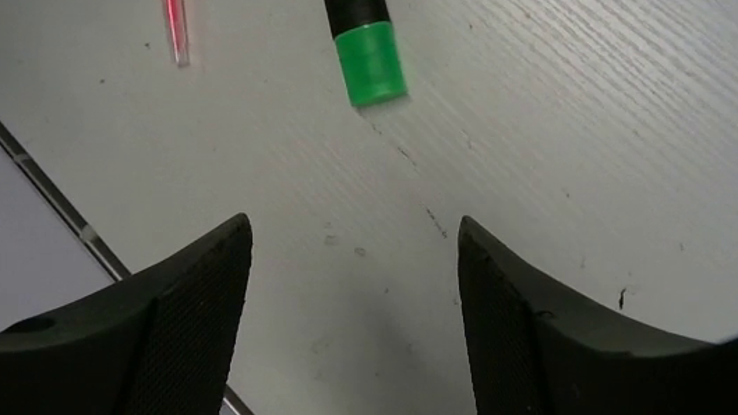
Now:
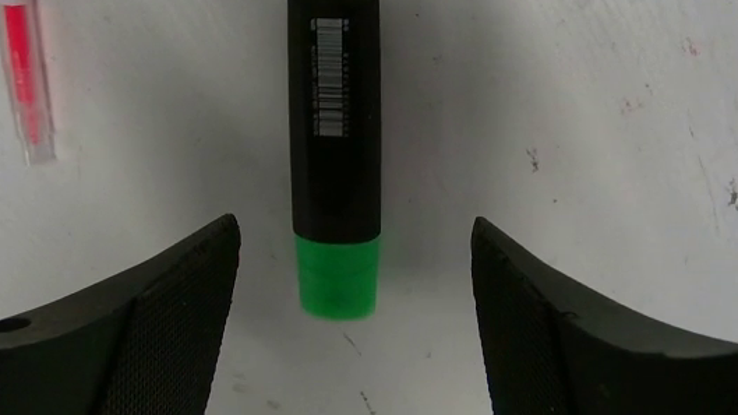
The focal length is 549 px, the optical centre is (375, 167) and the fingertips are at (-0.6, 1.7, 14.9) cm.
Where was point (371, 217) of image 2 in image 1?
[378, 4]
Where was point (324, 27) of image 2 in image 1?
out of view
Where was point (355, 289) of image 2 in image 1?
[383, 65]
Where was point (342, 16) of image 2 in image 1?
out of view
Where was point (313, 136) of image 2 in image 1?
out of view
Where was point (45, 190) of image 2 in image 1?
[184, 92]
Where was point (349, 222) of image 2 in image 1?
[362, 9]
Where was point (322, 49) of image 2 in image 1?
out of view
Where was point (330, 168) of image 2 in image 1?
out of view
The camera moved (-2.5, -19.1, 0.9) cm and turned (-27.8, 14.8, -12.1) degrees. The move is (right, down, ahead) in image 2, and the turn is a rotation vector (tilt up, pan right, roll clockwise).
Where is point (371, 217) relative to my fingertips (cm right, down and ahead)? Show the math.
In image 1: (378, 4)
Lens distortion: small
Corrected for the turn = (378, 4) rotated by (27.8, -14.8, 12.1) degrees = (291, -392)
Parallax in y = -392 − 217 = -609 px
Pixels from centre = -392 − 167 = -559 px
Depth = (focal length × move down − pixels from centre × move ahead) / parallax = (549 × (-19.1) − (-559) × 0.9) / (-609) = (-10485.9 − (-503.1)) / (-609) = -9982.8 / (-609) = 16.4 cm
Right of the camera = (x − centre x) × depth / focal length = (371 − 375) × 16.4 / 549 = -0.1 cm
Down from the camera = (y − centre y) × depth / focal length = (217 − 167) × 16.4 / 549 = 1.5 cm
From the fingertips = (right, down, depth) − fingertips = (-0.1, 1.5, 16.4) − (-0.6, 1.7, 14.9) = (0.5, -0.2, 1.5) cm
Between the fingers? maybe
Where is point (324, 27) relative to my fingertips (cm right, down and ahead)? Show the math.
In image 1: out of view, so can't triangulate
Depth by eye ≈ 13.9 cm
Right of the camera = (x − centre x) × depth / focal length = (324 − 375) × 13.9 / 549 = -1.3 cm
Down from the camera = (y − centre y) × depth / focal length = (27 − 167) × 13.9 / 549 = -3.5 cm
From the fingertips = (right, down, depth) − fingertips = (-1.3, -3.5, 13.9) − (-0.6, 1.7, 14.9) = (-0.7, -5.2, -1.0) cm
Between the fingers? no
